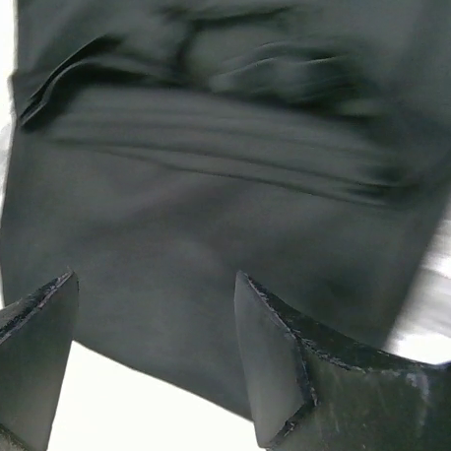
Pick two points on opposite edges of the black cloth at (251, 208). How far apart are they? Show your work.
True size ≈ 24.6 cm
Endpoints: (3, 208), (443, 208)
Size in pixels = 443 − 3 = 440 px
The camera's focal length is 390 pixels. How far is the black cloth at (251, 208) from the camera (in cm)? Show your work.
Distance = focal length × true size ÷ size in pixels = 390 × 24.6 ÷ 440 = 21.8 cm
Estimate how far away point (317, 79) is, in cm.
16.2
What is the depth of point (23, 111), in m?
0.227
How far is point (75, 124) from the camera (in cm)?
21.8
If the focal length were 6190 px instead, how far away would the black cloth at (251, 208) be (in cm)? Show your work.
Distance = focal length × true size ÷ size in pixels = 6190 × 24.6 ÷ 440 = 346.1 cm
